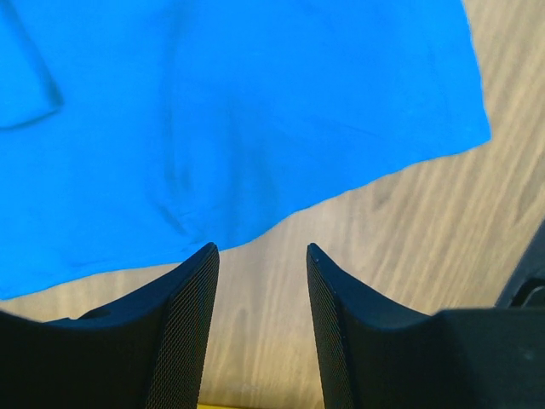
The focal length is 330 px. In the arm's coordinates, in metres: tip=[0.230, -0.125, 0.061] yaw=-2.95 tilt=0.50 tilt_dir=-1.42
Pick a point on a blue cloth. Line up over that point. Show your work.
Blue cloth: pixel (210, 118)
Spot straight below the gripper: (263, 204)
Offset right in the picture ≈ -0.027 m
Offset up in the picture ≈ 0.050 m
Picture right, in the arm's axes = (cos(yaw), sin(yaw)) = (cos(-2.95), sin(-2.95)) = (-0.982, -0.190)
Picture up, in the arm's axes = (-sin(yaw), cos(yaw)) = (0.190, -0.982)
Move = offset right × picture right + offset up × picture up = -0.027 × (-0.982, -0.190) + 0.050 × (0.190, -0.982) = (0.036, -0.044) m
Target = tip + move = (0.230, -0.125) + (0.036, -0.044) = (0.266, -0.169) m
Length of the move = √(0.036² + (-0.044)²) = 0.057 m
Lined up before moving (within 0.02 m)? 0.057 ≥ 0.02, so no
